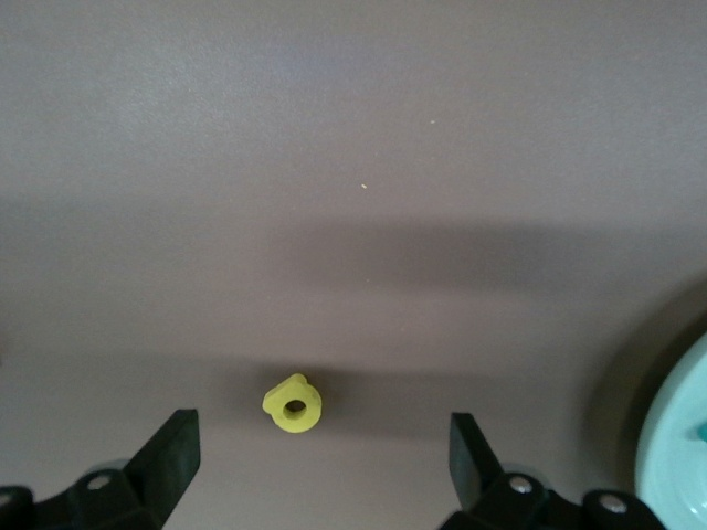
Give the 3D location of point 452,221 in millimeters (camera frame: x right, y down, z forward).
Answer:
(43, -21, 193)

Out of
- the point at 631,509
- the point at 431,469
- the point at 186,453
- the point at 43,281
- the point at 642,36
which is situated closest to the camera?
the point at 631,509

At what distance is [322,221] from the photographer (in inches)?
7.62

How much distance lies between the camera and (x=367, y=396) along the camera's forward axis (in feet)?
0.698

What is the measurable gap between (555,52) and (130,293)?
0.217 metres

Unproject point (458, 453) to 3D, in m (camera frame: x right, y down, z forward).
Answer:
(0.032, 0.058, 0.133)

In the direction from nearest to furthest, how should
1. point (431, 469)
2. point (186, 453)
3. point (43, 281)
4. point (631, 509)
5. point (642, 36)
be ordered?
point (631, 509)
point (186, 453)
point (642, 36)
point (43, 281)
point (431, 469)

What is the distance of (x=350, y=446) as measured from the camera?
0.219 m

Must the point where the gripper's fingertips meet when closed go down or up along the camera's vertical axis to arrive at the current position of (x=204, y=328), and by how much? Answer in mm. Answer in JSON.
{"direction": "up", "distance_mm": 30}

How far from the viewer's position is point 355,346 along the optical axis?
207 mm

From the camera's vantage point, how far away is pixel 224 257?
0.197 metres

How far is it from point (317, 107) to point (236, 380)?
0.134 metres

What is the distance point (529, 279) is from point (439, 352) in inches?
2.16

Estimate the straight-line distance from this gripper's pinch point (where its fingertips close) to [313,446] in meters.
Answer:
0.065

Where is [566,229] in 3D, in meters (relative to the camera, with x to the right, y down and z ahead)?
(0.096, -0.017, 0.194)

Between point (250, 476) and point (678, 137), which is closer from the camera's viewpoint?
point (678, 137)

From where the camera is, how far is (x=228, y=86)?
0.181 meters

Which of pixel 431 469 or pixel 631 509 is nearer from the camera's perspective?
pixel 631 509

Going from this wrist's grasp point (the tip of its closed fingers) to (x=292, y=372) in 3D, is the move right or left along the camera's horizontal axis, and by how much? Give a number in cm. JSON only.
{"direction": "left", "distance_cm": 2.1}

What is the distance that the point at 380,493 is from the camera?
0.225m

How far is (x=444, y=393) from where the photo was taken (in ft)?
0.697

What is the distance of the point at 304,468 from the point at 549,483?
0.129 metres

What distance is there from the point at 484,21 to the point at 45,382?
0.265m

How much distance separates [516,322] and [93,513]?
0.578ft

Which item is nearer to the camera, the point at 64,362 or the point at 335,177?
the point at 335,177

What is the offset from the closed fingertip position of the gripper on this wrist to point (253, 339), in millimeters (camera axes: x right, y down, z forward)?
(-39, -25, 42)

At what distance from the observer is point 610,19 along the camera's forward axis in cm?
17.5
